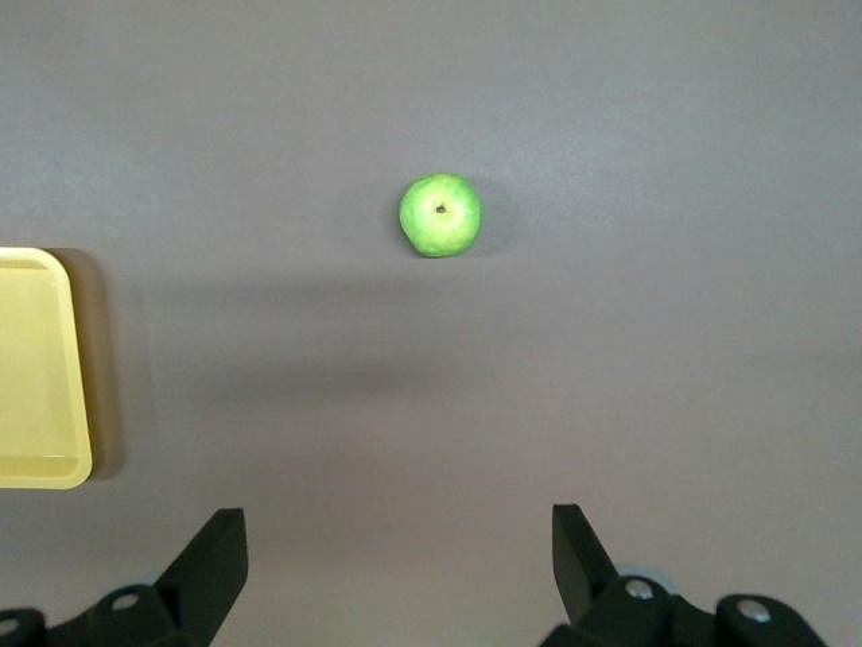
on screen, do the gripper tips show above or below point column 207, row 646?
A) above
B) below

A) above

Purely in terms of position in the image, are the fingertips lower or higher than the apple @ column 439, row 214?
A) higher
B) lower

B) lower

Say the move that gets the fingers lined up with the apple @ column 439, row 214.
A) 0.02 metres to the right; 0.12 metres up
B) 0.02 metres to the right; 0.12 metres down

A) 0.02 metres to the right; 0.12 metres up

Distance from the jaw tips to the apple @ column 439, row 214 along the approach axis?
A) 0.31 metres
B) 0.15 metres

A) 0.31 metres

